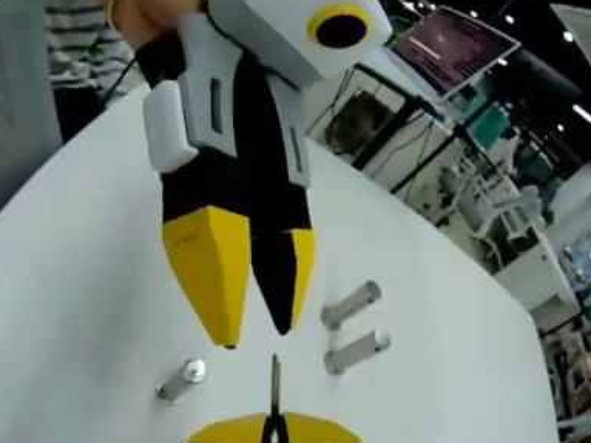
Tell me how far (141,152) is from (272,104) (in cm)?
22.6

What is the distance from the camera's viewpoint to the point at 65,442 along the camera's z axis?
0.410ft

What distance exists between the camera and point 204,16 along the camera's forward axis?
115 mm

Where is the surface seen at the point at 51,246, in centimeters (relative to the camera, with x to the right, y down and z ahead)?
(-18.6, 1.2, 20.0)

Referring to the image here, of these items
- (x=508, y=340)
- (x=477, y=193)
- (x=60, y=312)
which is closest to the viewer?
(x=60, y=312)

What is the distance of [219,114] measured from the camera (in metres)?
0.115

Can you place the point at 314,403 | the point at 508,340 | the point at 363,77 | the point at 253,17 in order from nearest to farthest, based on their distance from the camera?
the point at 253,17 → the point at 314,403 → the point at 508,340 → the point at 363,77

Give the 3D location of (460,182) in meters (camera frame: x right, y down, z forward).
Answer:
(1.227, -0.322, 2.218)

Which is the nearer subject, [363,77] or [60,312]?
[60,312]

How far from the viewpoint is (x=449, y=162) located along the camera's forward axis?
2.219 metres

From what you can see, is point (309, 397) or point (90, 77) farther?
point (90, 77)

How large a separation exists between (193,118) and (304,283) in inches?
3.39

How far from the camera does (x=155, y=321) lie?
21.6 cm

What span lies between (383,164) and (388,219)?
152.4 centimetres

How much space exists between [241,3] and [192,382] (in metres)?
0.176

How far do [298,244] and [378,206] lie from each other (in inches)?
16.90

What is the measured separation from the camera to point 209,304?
0.348 ft

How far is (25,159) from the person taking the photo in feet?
0.736

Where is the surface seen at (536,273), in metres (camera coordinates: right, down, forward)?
(2.519, 0.424, 2.703)

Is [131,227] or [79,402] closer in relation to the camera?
[79,402]

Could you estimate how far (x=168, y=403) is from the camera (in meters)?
0.181

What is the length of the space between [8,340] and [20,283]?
4.4cm

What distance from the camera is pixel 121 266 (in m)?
0.227
